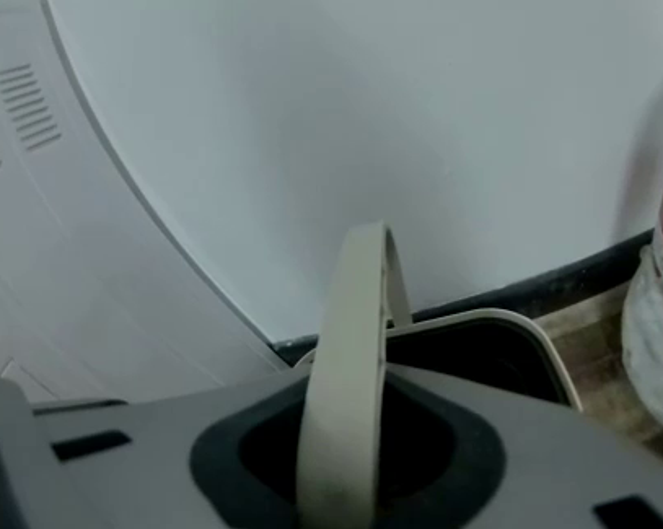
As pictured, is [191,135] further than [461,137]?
Yes

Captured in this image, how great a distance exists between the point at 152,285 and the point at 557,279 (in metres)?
0.577

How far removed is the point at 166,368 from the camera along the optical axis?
0.925 ft

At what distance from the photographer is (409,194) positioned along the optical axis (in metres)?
0.255

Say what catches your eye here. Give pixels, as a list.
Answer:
- beige band (351, 397)

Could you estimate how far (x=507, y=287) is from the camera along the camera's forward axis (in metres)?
0.319

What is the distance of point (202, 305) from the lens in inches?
14.15

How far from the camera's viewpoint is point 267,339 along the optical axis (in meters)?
0.468

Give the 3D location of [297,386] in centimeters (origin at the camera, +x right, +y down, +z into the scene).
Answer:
(-1.3, 4.5, 8.7)

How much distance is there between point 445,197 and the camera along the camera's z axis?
0.821ft

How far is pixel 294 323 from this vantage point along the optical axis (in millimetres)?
424

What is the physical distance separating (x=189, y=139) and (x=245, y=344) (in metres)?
0.331

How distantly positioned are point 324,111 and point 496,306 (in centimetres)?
36.3

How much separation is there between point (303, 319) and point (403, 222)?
0.239m

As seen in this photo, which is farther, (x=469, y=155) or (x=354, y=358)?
(x=469, y=155)

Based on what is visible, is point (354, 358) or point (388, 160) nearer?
point (354, 358)

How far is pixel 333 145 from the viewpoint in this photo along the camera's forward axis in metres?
0.232

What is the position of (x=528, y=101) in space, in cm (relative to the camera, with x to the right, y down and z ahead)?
(19.4, -15.8, 16.8)
